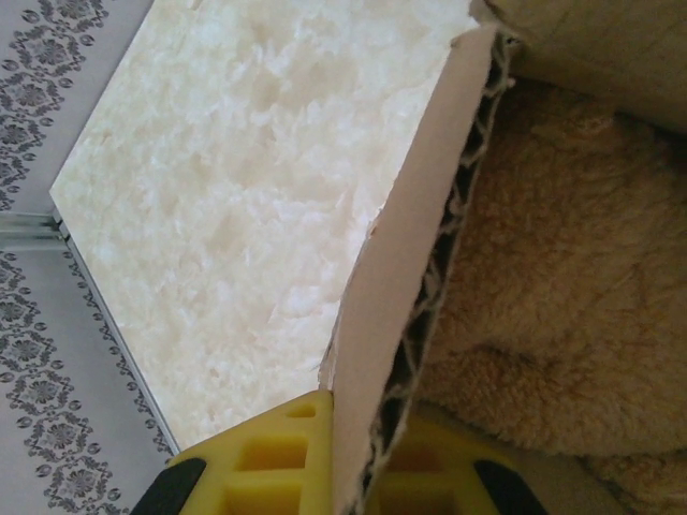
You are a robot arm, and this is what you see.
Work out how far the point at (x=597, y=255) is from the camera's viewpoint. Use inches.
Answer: 5.2in
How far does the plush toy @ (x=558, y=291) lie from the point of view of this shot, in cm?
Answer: 13.4cm
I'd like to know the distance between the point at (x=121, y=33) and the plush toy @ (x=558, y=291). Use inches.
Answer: 21.6in
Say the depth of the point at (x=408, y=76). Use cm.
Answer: 33.3cm
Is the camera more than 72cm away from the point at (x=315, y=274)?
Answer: no
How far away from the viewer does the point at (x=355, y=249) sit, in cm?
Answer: 36.5cm
